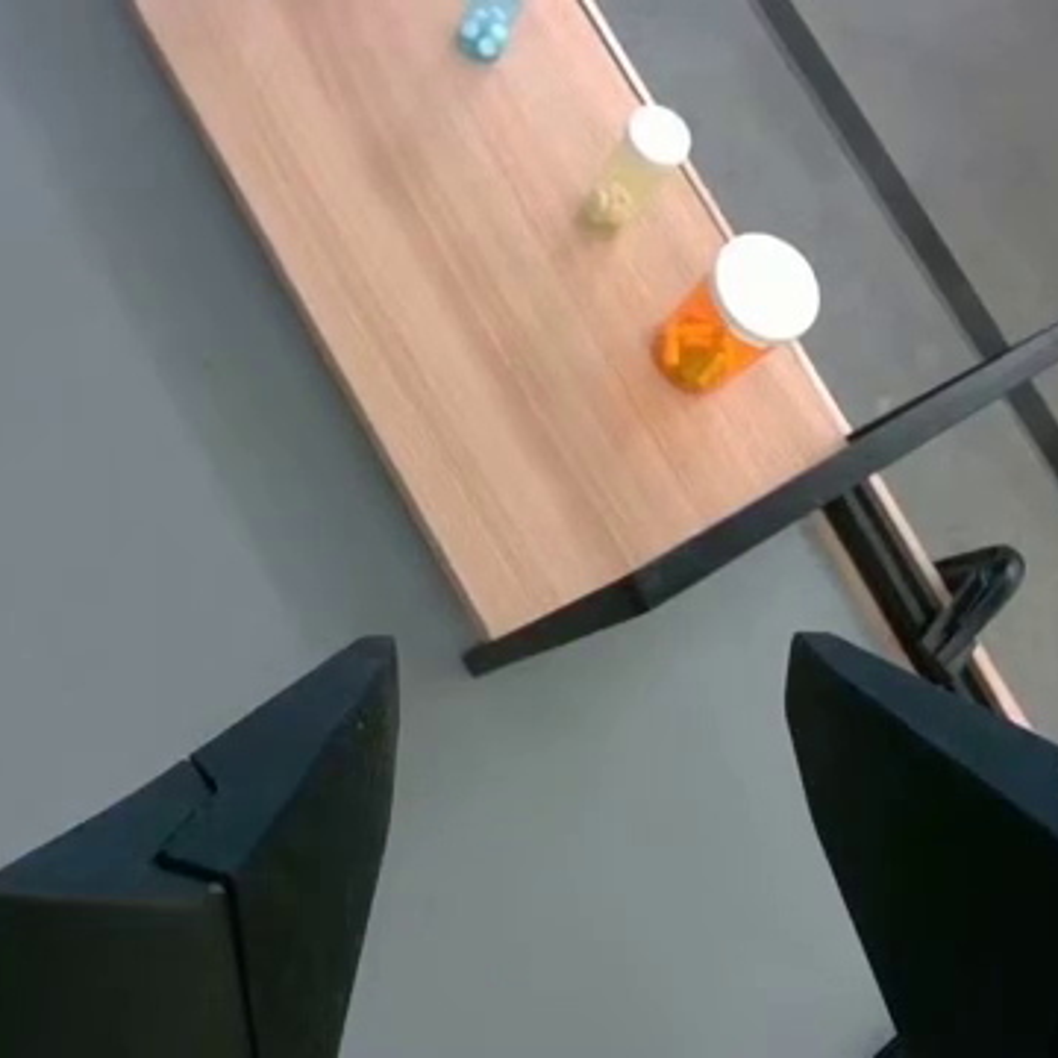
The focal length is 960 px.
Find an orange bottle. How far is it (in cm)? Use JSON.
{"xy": [745, 312], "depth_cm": 36.1}
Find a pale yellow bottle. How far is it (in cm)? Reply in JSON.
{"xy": [653, 148], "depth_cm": 37.4}
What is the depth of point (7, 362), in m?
0.383
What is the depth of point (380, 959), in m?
0.370
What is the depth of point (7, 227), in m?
0.395
